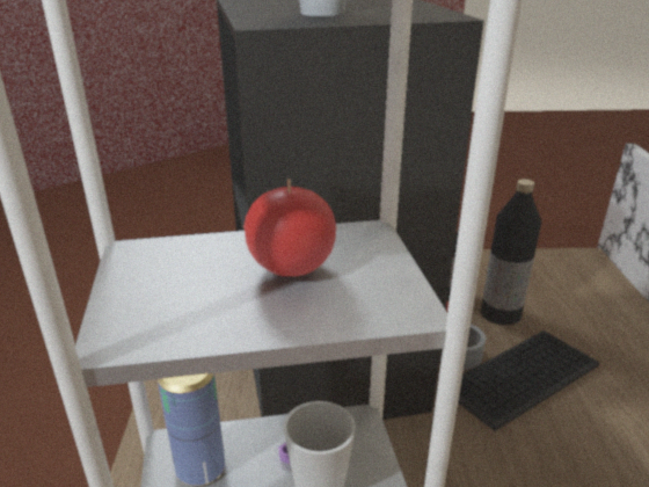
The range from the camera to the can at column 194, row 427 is 21.5 in.
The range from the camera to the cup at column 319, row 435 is 23.2 in.
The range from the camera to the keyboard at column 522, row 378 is 43.2 in.
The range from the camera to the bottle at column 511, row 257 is 47.4 in.
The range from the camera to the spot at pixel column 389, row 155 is 21.5 in.
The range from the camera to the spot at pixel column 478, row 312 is 52.0 in.
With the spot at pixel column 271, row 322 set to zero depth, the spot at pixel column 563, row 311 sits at 35.3 in.
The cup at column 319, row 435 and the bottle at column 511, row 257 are 29.2 in apart.
